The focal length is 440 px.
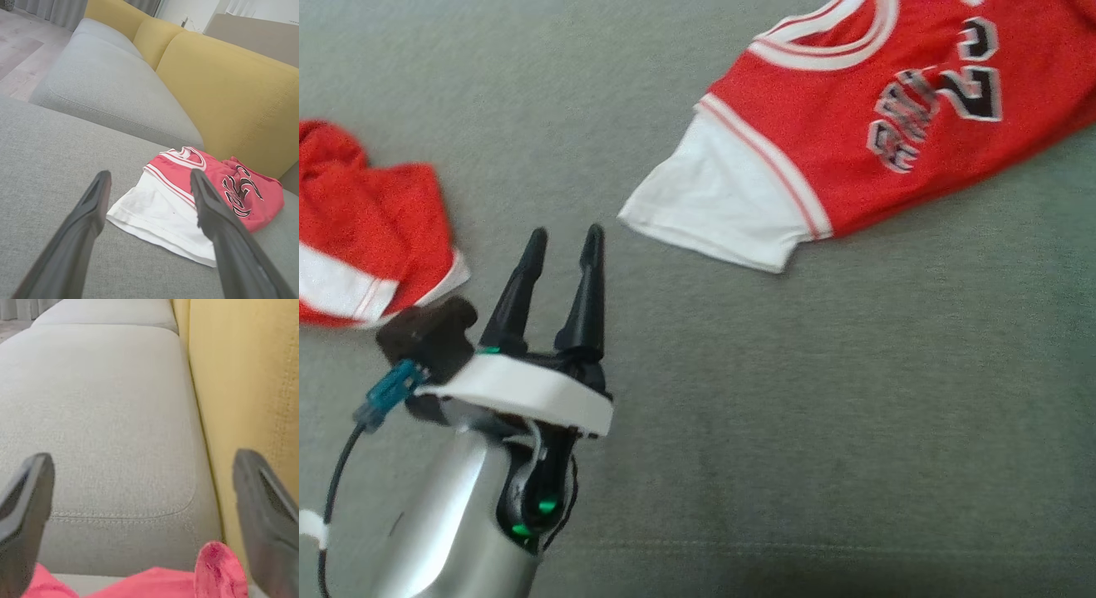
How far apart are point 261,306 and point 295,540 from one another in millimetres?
400

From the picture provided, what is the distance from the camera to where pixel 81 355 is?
1037mm

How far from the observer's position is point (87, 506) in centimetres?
52.5

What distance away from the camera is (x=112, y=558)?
0.514 m

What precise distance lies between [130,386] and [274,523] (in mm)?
777

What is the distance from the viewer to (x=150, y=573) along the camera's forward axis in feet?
1.156

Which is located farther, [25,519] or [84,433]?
[84,433]

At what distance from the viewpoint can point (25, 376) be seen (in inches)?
34.29

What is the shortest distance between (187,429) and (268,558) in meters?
0.650

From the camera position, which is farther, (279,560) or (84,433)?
(84,433)

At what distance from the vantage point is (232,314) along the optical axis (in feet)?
1.844

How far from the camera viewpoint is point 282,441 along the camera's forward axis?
1.396 ft

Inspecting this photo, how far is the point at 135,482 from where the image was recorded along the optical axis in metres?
0.557

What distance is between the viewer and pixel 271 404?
423 mm

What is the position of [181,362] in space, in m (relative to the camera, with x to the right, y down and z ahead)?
(0.083, -0.223, 1.148)

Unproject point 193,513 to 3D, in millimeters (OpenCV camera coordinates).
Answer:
(53, 80, 549)

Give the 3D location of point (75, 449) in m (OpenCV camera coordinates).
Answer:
(-0.101, 0.002, 0.603)

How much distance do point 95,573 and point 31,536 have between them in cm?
44.2

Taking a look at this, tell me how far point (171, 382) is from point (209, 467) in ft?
1.018

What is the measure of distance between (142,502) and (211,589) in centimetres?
20.7
